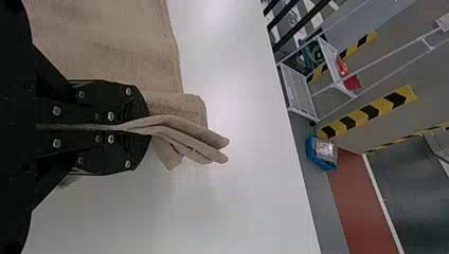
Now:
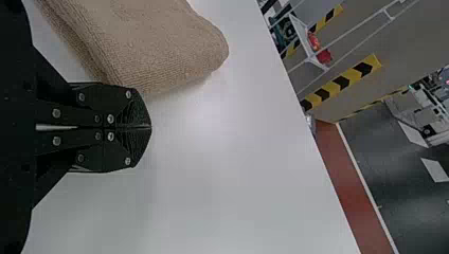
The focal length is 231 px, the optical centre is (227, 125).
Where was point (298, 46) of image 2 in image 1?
[325, 70]
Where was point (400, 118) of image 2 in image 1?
[442, 156]
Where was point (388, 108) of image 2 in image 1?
[427, 144]
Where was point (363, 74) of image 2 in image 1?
[395, 105]
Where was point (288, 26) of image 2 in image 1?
[317, 50]
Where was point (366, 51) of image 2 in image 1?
[400, 81]
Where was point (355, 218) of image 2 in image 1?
out of view
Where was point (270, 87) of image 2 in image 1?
[258, 115]
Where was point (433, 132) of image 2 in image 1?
out of view
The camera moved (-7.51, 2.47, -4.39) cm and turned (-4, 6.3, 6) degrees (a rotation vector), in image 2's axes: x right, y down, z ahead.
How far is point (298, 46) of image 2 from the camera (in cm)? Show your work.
Match in image 1: (325, 70)
Lens distortion: small
Without the rotation = (325, 70) rotated by (4, -6.3, -6) degrees = (291, 47)
Shift in x = 291 - 298 = -7 px, too small to triangulate
Depth by eye ≈ 233.6 cm
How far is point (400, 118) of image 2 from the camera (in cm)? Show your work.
Match in image 1: (442, 156)
Lens distortion: small
Without the rotation = (442, 156) rotated by (4, -6.3, -6) degrees = (399, 118)
Shift in x = 399 - 400 = -1 px, too small to triangulate
Depth by eye ≈ 574.4 cm
